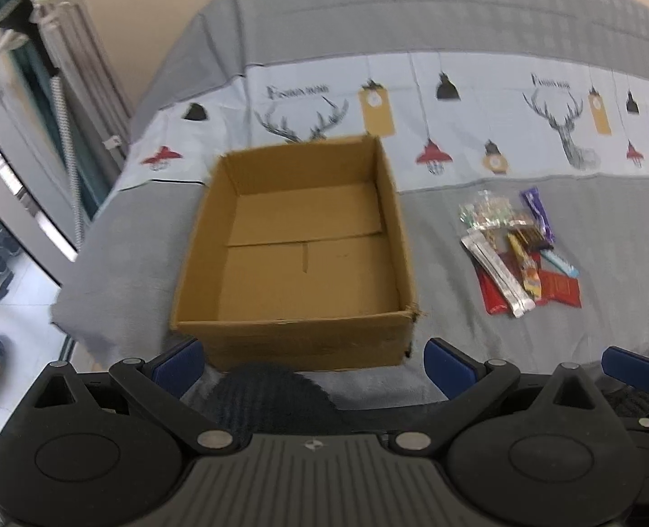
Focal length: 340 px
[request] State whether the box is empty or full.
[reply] Empty
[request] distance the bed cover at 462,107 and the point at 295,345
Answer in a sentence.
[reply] That's roughly 0.591 meters.
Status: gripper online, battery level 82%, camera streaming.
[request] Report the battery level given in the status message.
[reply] 82%
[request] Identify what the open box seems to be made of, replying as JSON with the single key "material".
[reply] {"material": "cardboard"}
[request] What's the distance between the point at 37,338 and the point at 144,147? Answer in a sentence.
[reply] That's roughly 1.161 meters.
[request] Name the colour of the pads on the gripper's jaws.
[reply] Dark blue
